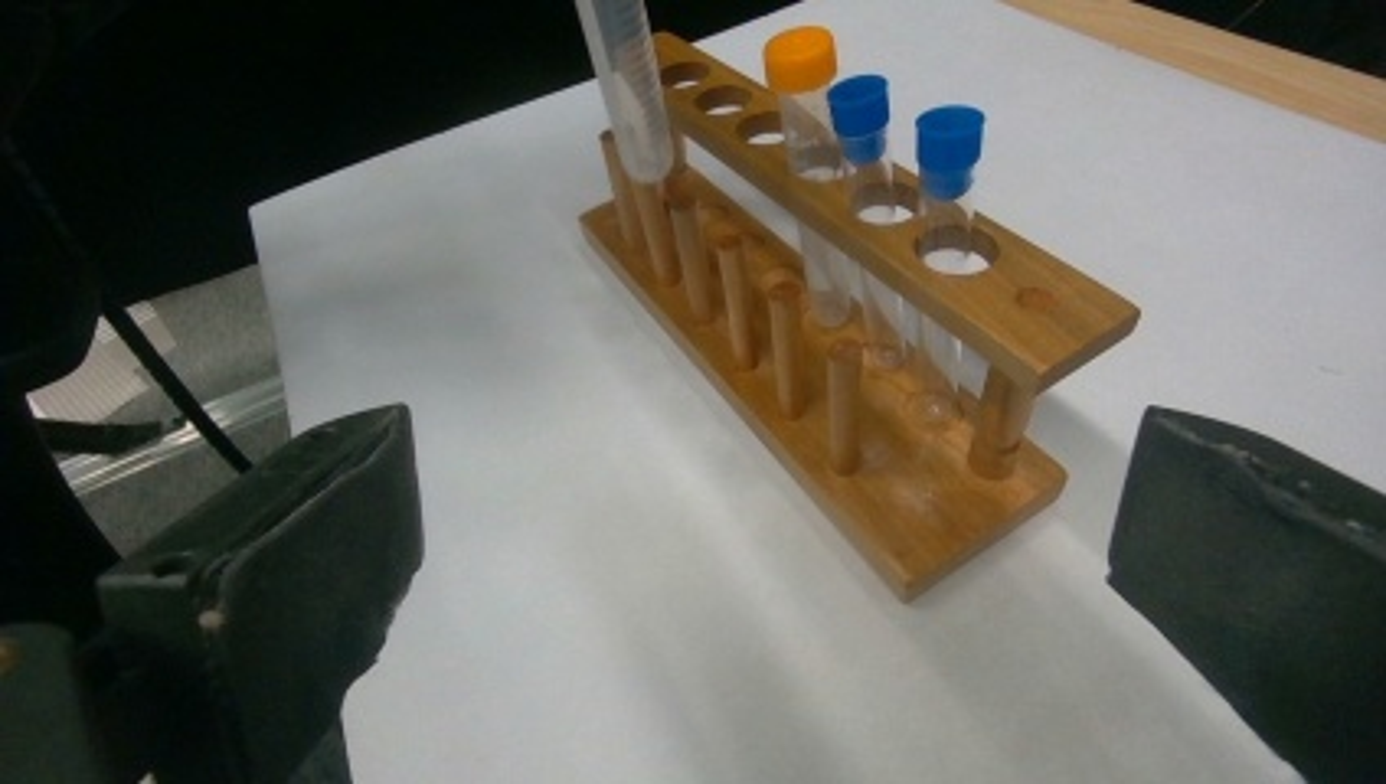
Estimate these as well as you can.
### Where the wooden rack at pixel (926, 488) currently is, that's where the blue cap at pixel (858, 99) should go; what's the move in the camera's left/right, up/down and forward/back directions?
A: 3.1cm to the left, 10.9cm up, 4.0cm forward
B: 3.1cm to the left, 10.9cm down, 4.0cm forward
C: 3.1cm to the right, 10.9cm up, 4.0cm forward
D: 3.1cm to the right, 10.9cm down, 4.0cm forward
D: 3.1cm to the right, 10.9cm down, 4.0cm forward

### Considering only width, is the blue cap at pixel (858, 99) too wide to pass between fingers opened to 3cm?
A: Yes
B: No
B: No

